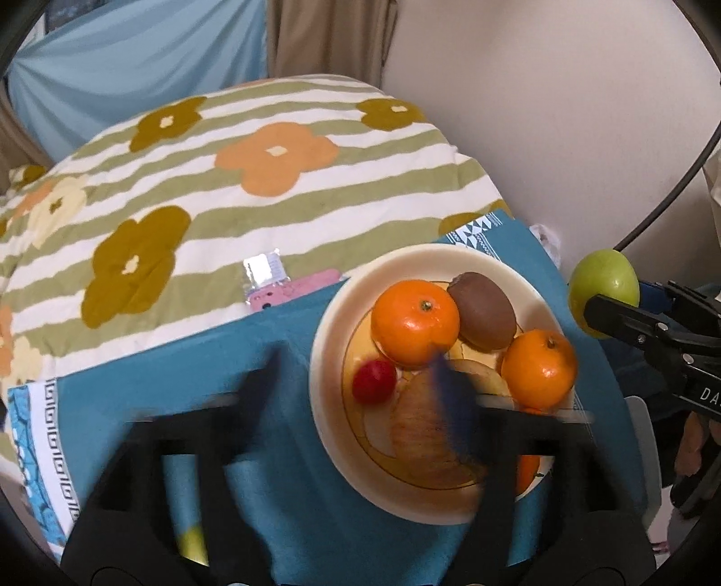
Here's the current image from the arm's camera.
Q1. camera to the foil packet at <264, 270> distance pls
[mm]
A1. 430 mm

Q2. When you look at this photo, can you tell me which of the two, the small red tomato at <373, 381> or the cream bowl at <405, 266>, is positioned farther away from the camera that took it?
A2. The cream bowl

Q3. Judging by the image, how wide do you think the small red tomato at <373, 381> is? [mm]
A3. 28 mm

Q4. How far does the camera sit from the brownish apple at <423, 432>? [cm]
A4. 11.0 cm

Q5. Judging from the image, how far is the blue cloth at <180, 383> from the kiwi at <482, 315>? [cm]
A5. 22.2 cm

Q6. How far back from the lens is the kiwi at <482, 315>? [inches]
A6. 7.0 in

